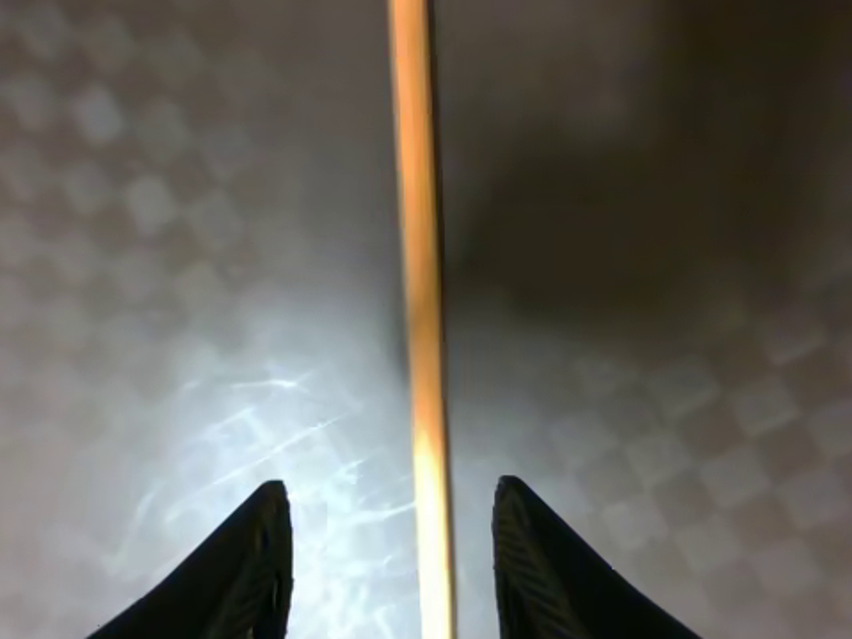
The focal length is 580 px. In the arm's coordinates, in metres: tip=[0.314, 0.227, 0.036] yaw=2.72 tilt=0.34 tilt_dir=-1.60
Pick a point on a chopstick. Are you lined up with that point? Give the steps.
Chopstick: at (420, 321)
Spot straight below the gripper: (404, 440)
Gap right in the image ≈ 0.003 m
Gap up in the image ≈ 0.030 m
Image right, in the arm's axes = (cos(yaw), sin(yaw)) = (cos(2.72), sin(2.72)) = (-0.912, 0.409)
Image up, in the arm's axes = (-sin(yaw), cos(yaw)) = (-0.409, -0.912)
Move = gap right × image right + gap up × image up = 0.003 × (-0.912, 0.409) + 0.030 × (-0.409, -0.912) = (-0.015, -0.026) m
Goal = tip + move = (0.314, 0.227) + (-0.015, -0.026) = (0.299, 0.201) m
Length of the move = √((-0.015)² + (-0.026)²) = 0.030 m
Lined up (within 0.02 m)? 0.030 ≥ 0.02, so no
